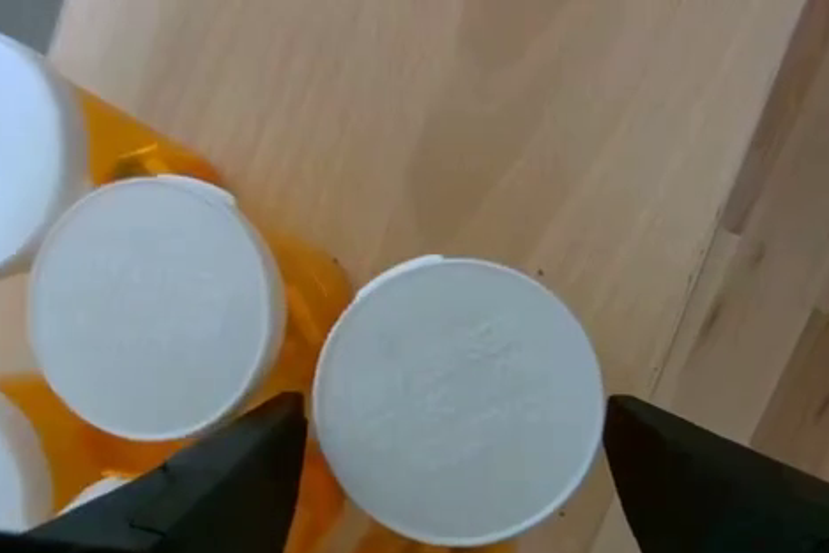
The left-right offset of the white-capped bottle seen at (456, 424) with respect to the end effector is 0.003 metres left.
